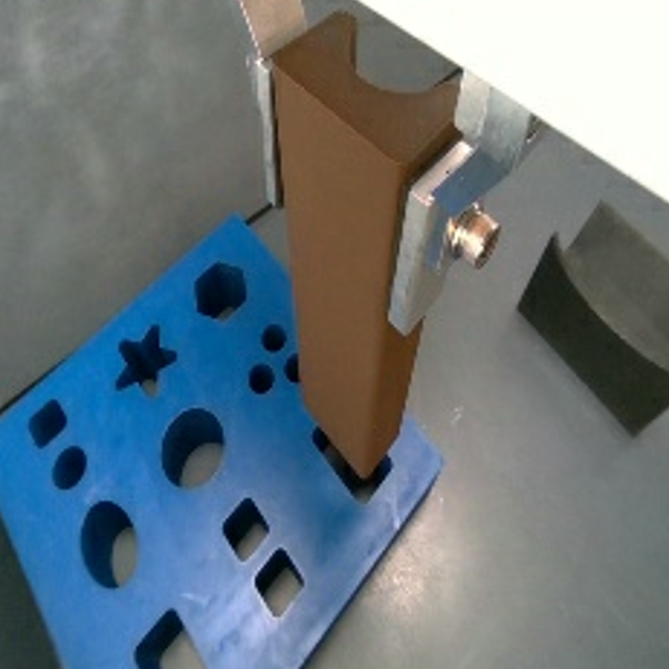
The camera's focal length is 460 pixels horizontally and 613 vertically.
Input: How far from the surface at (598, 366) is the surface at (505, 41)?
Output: About 34.9 cm
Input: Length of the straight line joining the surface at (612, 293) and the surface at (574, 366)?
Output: About 7.2 cm
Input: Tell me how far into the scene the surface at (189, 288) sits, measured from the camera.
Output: About 35.3 cm
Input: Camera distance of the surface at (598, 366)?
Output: About 36.7 cm
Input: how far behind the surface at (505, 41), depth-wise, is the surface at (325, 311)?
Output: About 10.0 cm
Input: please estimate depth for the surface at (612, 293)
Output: About 41.3 cm
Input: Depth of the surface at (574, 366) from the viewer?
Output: About 38.6 cm
